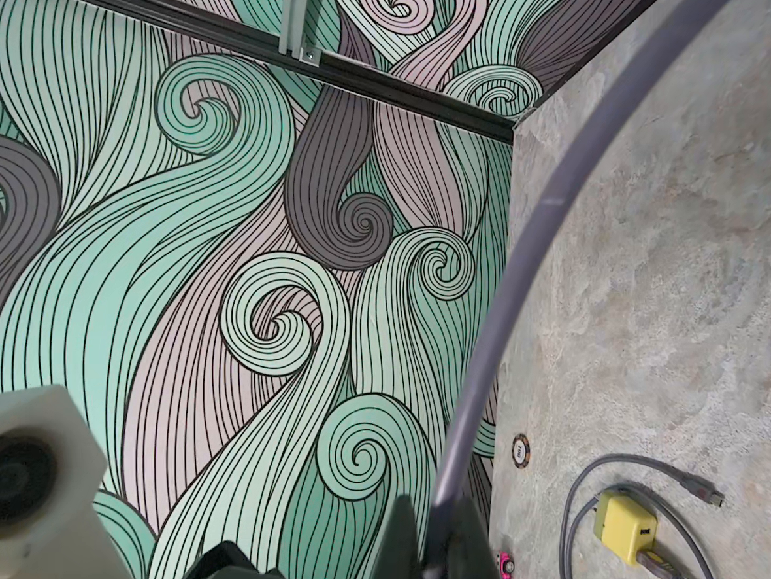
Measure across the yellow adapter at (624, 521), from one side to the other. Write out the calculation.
Real span ≈ 4.6 cm
Opposite edges: (606, 546), (639, 503)
Span in pixels = sqrt((639 - 606)^2 + (546 - 503)^2) = 54 px
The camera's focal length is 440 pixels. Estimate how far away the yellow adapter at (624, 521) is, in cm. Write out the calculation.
Distance = focal length * real span / span in pixels = 440 * 4.6 / 54 = 37.5 cm
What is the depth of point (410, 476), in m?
0.639
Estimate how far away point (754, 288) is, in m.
0.341
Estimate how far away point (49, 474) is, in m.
0.109
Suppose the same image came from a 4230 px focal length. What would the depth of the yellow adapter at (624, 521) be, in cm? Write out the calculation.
Distance = focal length * real span / span in pixels = 4230 * 4.6 / 54 = 360.3 cm
